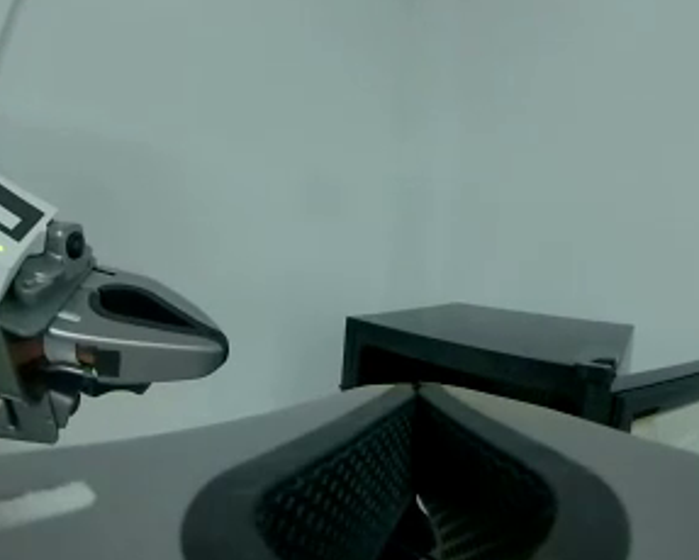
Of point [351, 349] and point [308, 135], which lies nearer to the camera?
point [351, 349]

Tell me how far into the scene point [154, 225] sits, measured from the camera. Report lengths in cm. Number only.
61.2

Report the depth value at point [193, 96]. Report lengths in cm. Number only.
61.0

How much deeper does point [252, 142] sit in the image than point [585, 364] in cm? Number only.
39.4

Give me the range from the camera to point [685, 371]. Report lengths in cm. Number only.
29.4

